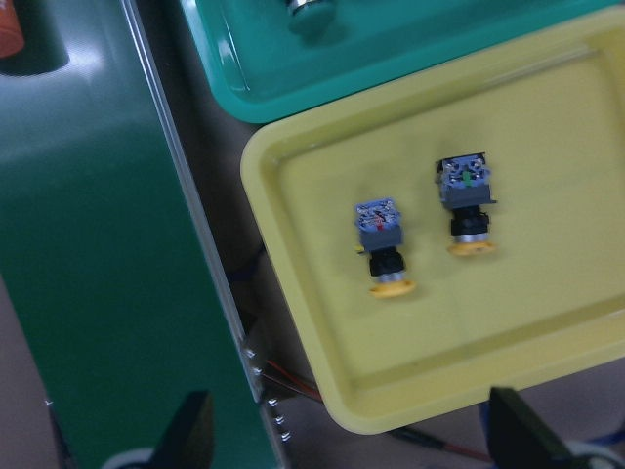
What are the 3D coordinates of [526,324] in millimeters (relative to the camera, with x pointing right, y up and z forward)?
(176, -79, 381)

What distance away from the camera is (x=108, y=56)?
298mm

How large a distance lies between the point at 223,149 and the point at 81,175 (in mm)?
109

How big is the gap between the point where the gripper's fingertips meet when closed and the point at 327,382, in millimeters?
212

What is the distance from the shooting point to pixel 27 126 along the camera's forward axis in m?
0.305

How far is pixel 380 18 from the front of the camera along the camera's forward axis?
0.354m

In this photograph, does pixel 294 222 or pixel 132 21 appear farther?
pixel 294 222

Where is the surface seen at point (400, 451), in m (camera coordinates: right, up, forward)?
(0.073, -0.197, 0.402)

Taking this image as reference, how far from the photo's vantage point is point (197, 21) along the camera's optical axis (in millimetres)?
334

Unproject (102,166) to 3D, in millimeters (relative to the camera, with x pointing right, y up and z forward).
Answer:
(-147, 44, 307)

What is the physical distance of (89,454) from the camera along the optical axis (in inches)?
13.15

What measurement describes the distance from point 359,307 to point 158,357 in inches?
6.45

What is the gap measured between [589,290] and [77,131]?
412mm

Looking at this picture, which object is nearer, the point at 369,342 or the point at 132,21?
the point at 132,21

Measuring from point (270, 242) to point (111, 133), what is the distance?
0.443 feet

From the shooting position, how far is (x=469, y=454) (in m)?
0.399

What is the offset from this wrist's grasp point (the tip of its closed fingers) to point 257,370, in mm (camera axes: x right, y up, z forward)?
(-56, -42, 172)

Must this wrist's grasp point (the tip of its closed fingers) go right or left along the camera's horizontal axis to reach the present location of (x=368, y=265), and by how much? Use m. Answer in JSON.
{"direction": "right", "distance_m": 0.031}

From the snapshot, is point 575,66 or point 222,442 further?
point 575,66

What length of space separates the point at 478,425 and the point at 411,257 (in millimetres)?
162

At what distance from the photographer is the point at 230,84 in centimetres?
34.7

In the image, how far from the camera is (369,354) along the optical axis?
1.277 feet

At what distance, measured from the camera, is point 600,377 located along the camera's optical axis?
38.8cm

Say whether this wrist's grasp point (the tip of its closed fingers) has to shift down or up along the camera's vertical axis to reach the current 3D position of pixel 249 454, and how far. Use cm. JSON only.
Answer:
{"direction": "down", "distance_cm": 10.3}

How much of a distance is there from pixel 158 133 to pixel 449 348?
28.8cm
